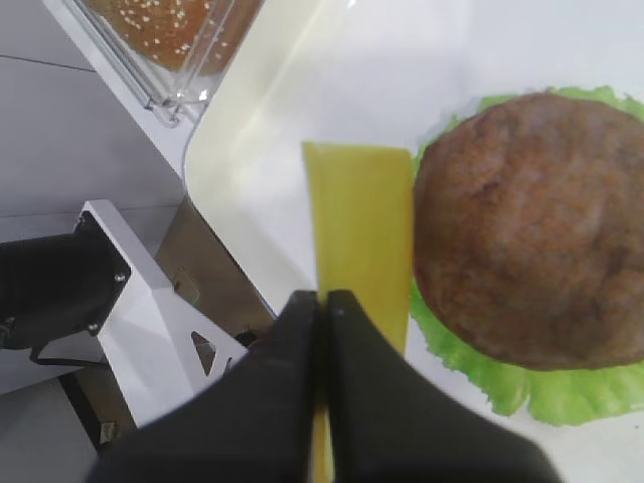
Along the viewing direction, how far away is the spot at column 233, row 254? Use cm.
26.7 centimeters

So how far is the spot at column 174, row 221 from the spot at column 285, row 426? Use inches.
68.5 inches

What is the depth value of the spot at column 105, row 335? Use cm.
48.8 centimeters

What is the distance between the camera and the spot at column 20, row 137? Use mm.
1094 millimeters

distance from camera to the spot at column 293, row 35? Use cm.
25.4 centimeters

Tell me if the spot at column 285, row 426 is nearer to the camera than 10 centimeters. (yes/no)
yes

